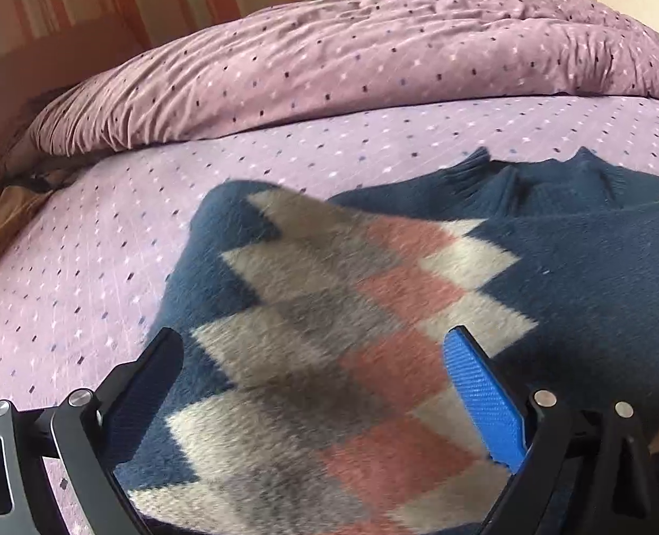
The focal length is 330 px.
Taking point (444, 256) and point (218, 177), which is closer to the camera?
point (444, 256)

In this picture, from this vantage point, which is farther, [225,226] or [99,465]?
[225,226]

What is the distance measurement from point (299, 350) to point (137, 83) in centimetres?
61.7

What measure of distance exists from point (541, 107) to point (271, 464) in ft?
1.595

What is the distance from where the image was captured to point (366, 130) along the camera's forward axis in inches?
14.68

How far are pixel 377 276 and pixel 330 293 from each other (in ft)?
0.087

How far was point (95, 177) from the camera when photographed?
51.8cm

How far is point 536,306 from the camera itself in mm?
138

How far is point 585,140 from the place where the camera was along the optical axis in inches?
10.52

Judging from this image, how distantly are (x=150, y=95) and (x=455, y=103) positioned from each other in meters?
0.506

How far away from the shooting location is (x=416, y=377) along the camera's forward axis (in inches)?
4.98

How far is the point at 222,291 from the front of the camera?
0.150m

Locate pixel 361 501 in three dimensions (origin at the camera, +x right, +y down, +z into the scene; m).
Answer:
(0.013, 0.084, 0.095)

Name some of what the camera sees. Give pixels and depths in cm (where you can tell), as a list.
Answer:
- sweater (602, 271)
- crumpled purple duvet (364, 54): 38.4 cm
- bed (72, 282): 29.1 cm

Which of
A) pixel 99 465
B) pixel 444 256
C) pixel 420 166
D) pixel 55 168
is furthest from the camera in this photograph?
pixel 55 168

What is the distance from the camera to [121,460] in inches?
2.42

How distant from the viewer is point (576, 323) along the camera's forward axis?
125mm

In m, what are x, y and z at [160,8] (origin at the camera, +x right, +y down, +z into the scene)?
(-0.798, -1.228, 1.043)
